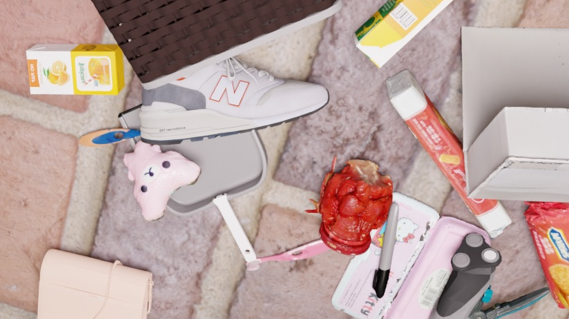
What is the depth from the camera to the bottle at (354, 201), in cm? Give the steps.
Edges: (376, 163), (328, 247)
Actual span across the line of sight ~ 12.5 cm
Span in the image = sqrt((376 - 328)**2 + (247 - 163)**2) = 97 px
Focal length ~ 680 px
Depth = focal length * actual span / span in the image = 680 * 12.5 / 97 = 87.6 cm
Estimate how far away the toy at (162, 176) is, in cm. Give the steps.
Edges: (196, 163), (144, 218)
Actual span across the line of sight ~ 9.9 cm
Span in the image = sqrt((196 - 144)**2 + (218 - 163)**2) = 76 px
Depth = focal length * actual span / span in the image = 680 * 9.9 / 76 = 88.6 cm
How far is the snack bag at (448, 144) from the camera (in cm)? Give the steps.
Edges: (391, 76), (503, 231)
Actual span across the line of sight ~ 23.9 cm
Span in the image = sqrt((503 - 391)**2 + (231 - 76)**2) = 191 px
Depth = focal length * actual span / span in the image = 680 * 23.9 / 191 = 85.1 cm
